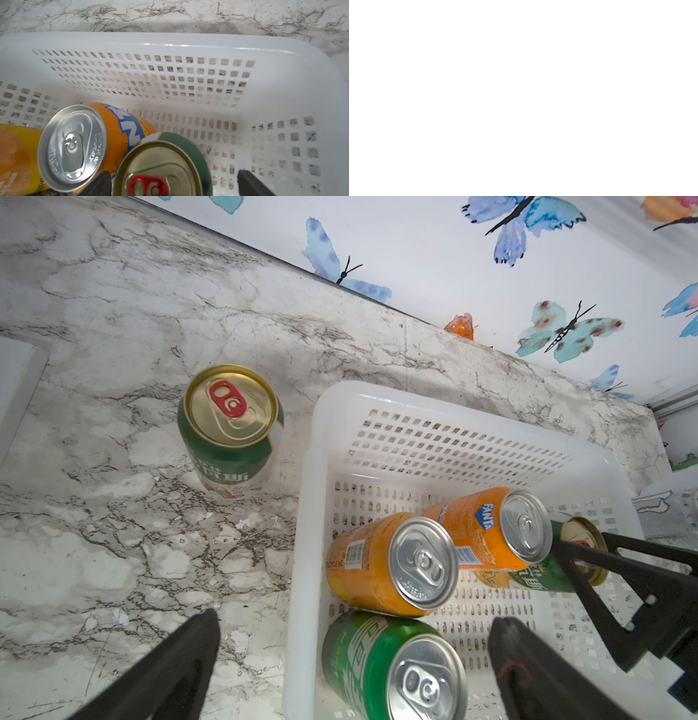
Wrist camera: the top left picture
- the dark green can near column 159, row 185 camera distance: 8.4 cm
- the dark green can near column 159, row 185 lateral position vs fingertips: Left 0.7 cm
